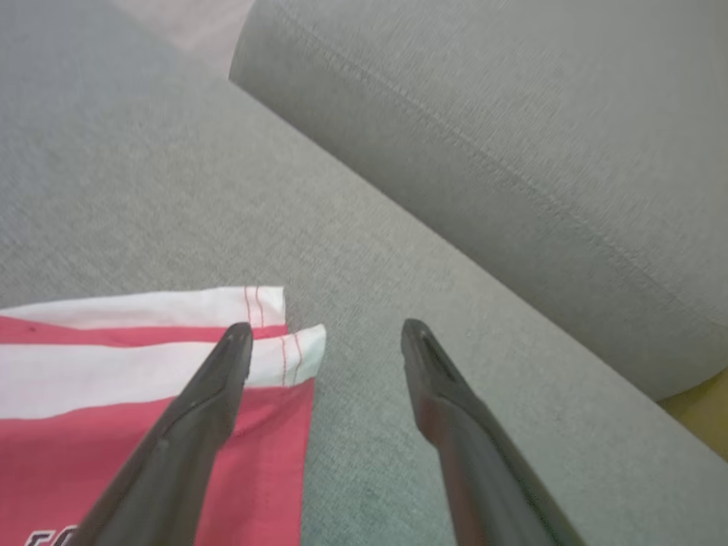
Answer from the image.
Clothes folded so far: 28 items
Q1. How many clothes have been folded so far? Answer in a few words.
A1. 28 items

Q2. What's the range from the camera to the garment at (61, 440)?
A2. 10.2 cm

Q3. What's the distance to the surface at (386, 492) from the camera position?
A3. 14.6 cm

Q4. Could you work out the distance between the grey back cushion at (516, 151) and the garment at (61, 440)?
A4. 33.4 cm

Q5. What distance separates the grey back cushion at (516, 151) from the camera?
A5. 31.3 cm

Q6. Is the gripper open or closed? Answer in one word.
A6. Open

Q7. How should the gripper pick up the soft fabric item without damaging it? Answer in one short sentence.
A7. Pinch a fold of the cloth gently and lift it slowly so it doesn't snag or stretch.

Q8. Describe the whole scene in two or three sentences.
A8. A red and white piece of cloth lies on a grey upholstered surface that looks like a sofa. A rounded grey cushioned part rises at the upper right, with a bit of something yellow at the right edge. Two dark gripper fingers reach in from the bottom of the view.

